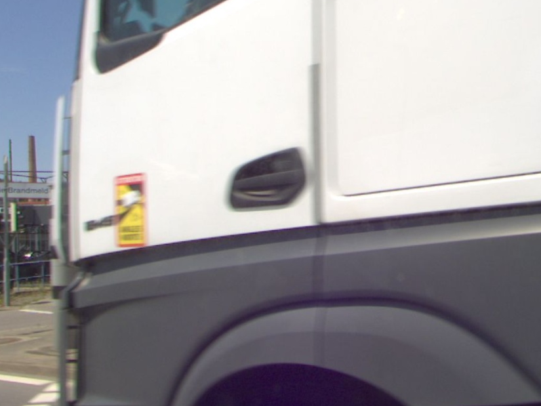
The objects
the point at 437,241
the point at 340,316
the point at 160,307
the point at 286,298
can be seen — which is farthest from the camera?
the point at 160,307

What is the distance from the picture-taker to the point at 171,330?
221 cm

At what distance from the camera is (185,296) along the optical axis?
215 cm

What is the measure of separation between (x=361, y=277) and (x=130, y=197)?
1.00 metres

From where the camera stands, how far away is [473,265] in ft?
5.02

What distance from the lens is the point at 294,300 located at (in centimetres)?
188

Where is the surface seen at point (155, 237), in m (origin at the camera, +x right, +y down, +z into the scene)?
(-0.41, 0.12, 2.38)

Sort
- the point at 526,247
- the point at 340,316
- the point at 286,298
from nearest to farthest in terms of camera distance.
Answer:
the point at 526,247 < the point at 340,316 < the point at 286,298

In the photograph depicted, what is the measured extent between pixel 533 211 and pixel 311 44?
32.4 inches

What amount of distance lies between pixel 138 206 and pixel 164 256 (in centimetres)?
32

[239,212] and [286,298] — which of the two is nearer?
[286,298]

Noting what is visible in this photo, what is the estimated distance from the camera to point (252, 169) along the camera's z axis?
2013 mm

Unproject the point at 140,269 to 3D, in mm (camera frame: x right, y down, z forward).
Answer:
(-466, 236, 2382)

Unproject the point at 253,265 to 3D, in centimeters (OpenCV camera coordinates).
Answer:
(-5, 19, 203)

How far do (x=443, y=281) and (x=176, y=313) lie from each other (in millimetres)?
951

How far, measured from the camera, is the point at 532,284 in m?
1.41

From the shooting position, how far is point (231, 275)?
208 centimetres

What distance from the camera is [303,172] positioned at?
1.90 m

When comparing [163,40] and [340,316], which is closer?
[340,316]

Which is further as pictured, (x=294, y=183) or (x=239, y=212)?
(x=239, y=212)

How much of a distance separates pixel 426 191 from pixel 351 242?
30 cm

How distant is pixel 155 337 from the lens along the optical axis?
7.40 feet

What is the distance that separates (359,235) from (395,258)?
0.41 ft
